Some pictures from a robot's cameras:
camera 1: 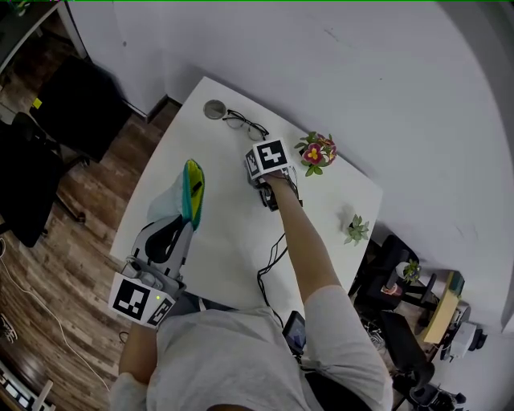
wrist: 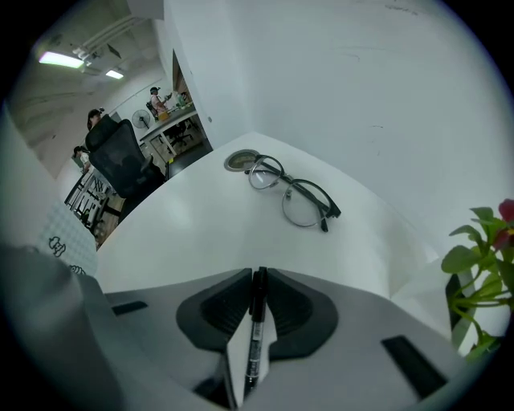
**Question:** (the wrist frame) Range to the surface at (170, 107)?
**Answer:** 139 cm.

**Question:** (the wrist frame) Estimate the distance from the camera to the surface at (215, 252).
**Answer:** 13 cm.

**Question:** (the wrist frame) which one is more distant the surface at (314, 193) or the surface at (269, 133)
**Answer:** The surface at (269, 133).

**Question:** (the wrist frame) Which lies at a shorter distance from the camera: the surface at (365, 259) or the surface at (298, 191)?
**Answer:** The surface at (365, 259).

